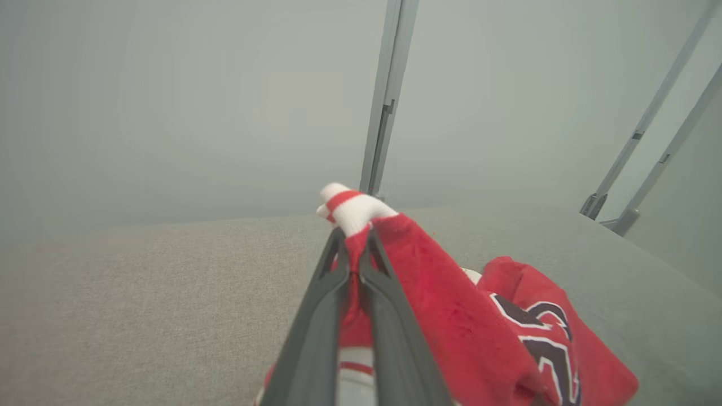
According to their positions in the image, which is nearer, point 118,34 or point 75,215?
point 118,34

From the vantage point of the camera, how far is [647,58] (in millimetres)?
828

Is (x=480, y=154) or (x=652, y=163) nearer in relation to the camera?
(x=480, y=154)

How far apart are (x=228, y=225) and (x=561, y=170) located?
44.01 inches

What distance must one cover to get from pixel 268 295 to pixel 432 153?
646 millimetres

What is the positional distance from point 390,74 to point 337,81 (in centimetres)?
13.3

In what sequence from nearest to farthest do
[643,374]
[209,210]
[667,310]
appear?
[643,374] < [667,310] < [209,210]

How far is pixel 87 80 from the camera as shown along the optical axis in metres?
0.463

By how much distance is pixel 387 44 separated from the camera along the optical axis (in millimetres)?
601

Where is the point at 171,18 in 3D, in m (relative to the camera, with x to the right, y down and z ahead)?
(-0.327, -0.342, 0.459)

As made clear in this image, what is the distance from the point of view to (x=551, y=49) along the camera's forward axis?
28.49 inches

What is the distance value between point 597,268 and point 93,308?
0.665 meters

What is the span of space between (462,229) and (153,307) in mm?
433

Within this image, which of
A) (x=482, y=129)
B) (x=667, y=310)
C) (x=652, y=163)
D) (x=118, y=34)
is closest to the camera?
(x=667, y=310)

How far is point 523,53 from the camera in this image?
0.708 m

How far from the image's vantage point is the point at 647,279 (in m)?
0.438

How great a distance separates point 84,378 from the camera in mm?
200

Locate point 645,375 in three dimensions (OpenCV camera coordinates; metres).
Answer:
(0.302, 0.170, 0.276)

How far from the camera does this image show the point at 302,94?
59.6cm

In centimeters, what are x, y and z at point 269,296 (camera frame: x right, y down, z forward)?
(-9.5, 8.4, 29.0)

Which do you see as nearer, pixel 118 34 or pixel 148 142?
pixel 118 34

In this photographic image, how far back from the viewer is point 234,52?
1.695ft

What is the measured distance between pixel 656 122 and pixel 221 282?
1.416 metres
